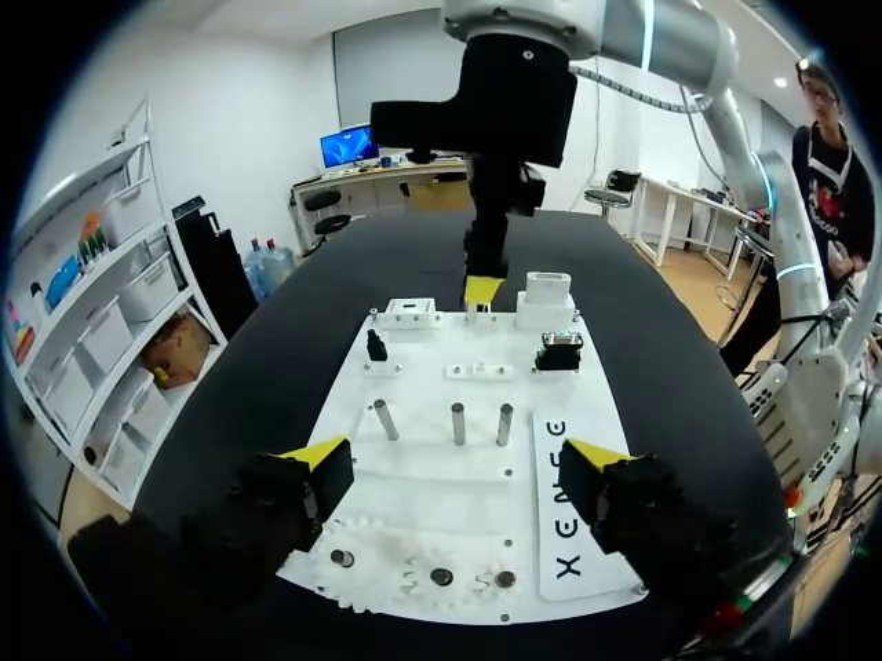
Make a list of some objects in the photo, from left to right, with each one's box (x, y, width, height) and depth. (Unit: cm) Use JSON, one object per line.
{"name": "white assembly board", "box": [278, 313, 367, 312], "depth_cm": 16.2}
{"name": "white desk", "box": [292, 160, 175, 89], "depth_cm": 234.5}
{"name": "black office chair", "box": [300, 190, 51, 68], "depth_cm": 191.7}
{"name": "computer monitor", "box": [321, 125, 58, 43], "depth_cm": 239.8}
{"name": "metal peg", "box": [373, 399, 27, 42], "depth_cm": 18.1}
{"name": "metal peg", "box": [451, 402, 15, 44], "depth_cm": 17.6}
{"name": "metal peg", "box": [496, 403, 17, 43], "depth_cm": 17.2}
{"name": "black office chair", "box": [584, 169, 57, 53], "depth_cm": 159.7}

